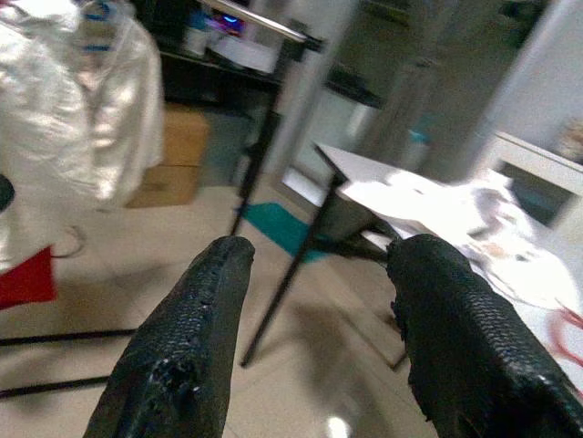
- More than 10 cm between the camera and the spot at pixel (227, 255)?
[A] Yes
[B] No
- [B]
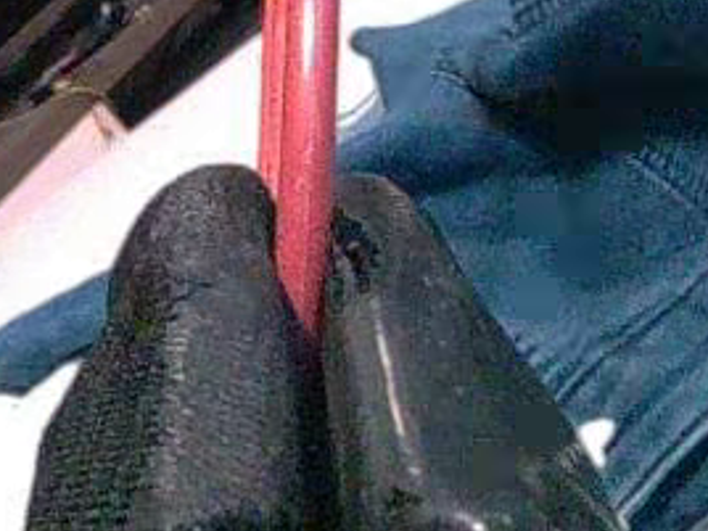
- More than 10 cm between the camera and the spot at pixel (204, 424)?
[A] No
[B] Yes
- [A]
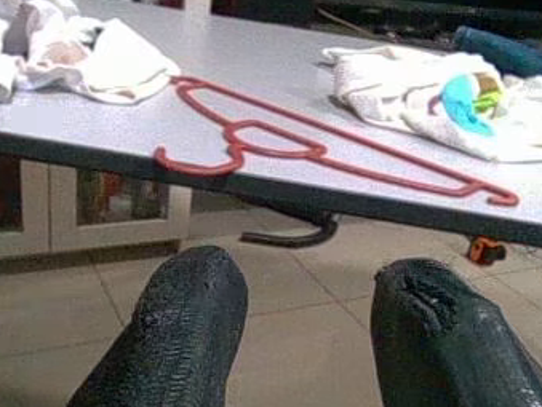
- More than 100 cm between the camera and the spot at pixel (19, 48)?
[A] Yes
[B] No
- [B]
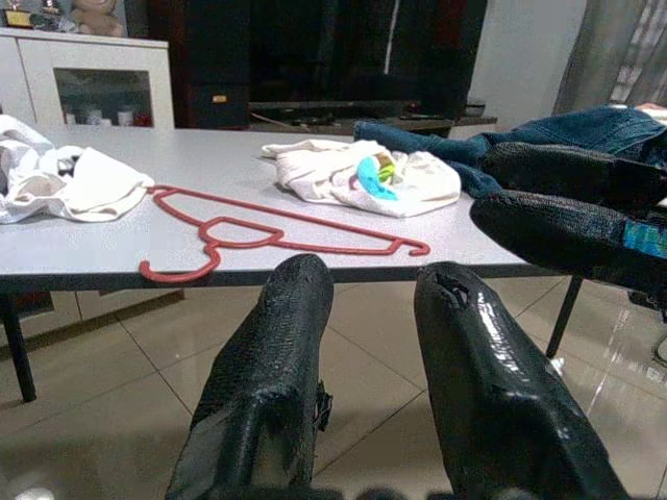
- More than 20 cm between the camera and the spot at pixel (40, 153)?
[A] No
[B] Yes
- [B]
